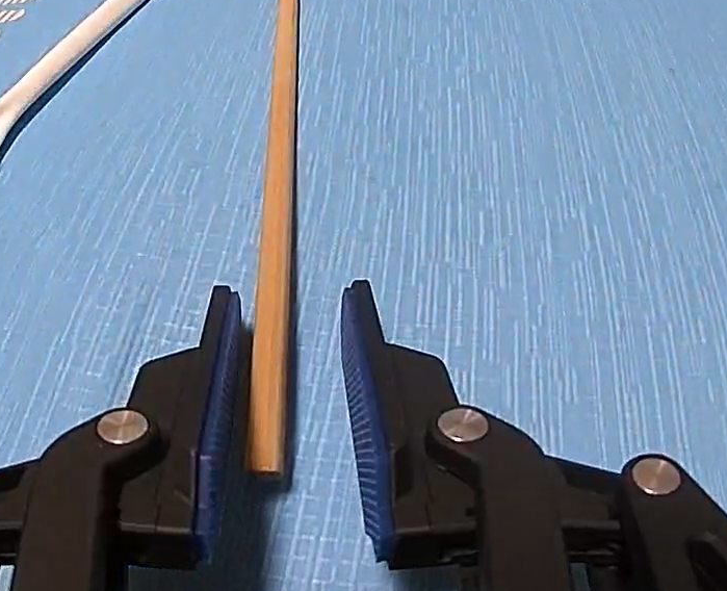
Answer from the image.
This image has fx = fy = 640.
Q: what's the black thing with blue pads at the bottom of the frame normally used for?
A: It's a gripper, used for grasping and holding objects.
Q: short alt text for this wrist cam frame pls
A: Thin wooden stick between gripper jaws on a blue surface
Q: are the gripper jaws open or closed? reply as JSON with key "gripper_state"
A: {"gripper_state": "open"}
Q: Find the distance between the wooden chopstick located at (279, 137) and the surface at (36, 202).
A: 2.8in
